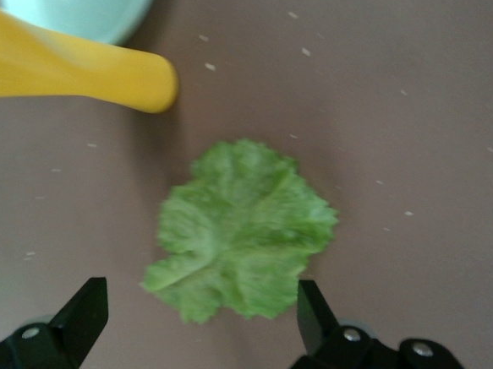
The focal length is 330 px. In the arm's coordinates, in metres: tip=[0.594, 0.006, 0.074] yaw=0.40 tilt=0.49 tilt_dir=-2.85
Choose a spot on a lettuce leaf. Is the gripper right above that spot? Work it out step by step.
Lettuce leaf: pixel (243, 227)
Spot straight below the gripper: (256, 249)
Gap right in the image ≈ -0.010 m
Gap up in the image ≈ 0.014 m
Image right, in the arm's axes = (cos(yaw), sin(yaw)) = (cos(0.40), sin(0.40)) = (0.921, 0.389)
Image up, in the arm's axes = (-sin(yaw), cos(yaw)) = (-0.389, 0.921)
Move = gap right × image right + gap up × image up = -0.010 × (0.921, 0.389) + 0.014 × (-0.389, 0.921) = (-0.015, 0.009) m
New position = tip + move = (0.594, 0.006) + (-0.015, 0.009) = (0.579, 0.015) m
Length of the move = √((-0.015)² + 0.009²) = 0.017 m
Lined up (within 0.02 m)? 0.017 < 0.02, so yes
